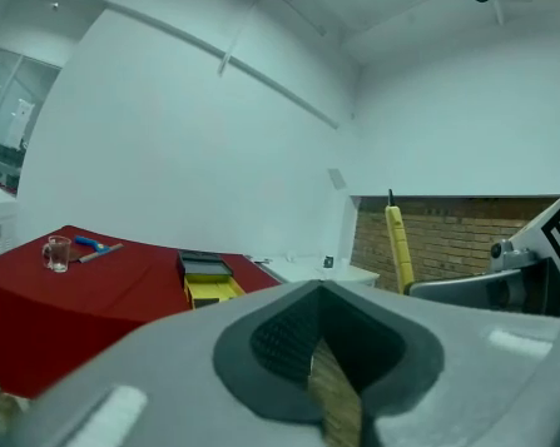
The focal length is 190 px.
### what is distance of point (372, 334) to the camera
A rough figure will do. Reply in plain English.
Roughly 7 cm from the viewpoint.

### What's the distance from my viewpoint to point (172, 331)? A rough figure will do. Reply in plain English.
I'd estimate 7 cm.

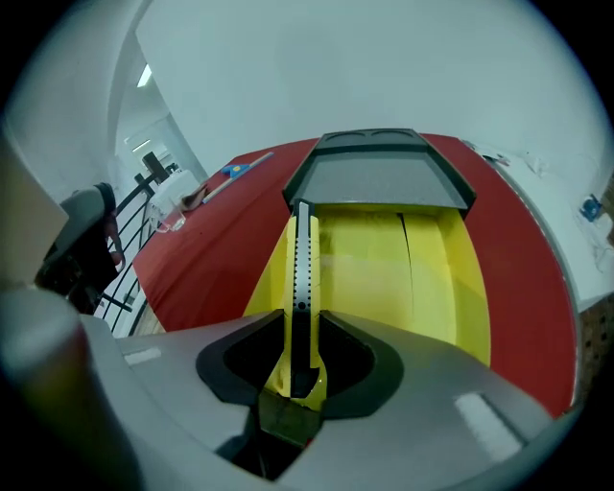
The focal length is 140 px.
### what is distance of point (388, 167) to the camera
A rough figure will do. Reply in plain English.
Roughly 19 cm from the viewpoint.

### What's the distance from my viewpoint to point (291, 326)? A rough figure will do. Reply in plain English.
I'd estimate 10 cm.

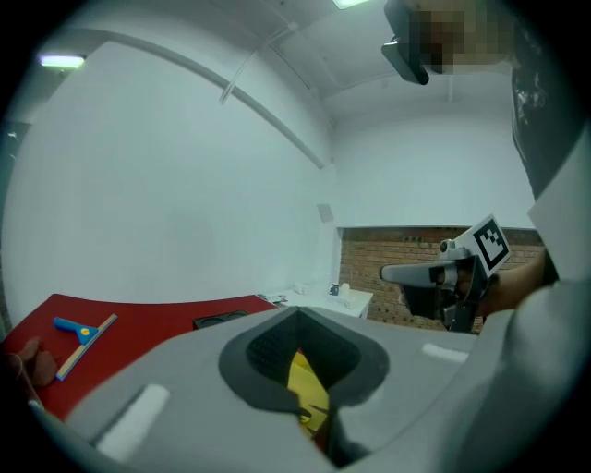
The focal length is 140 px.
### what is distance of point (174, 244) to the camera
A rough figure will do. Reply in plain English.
Roughly 60 cm from the viewpoint.

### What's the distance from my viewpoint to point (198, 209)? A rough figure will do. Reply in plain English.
I'd estimate 70 cm.

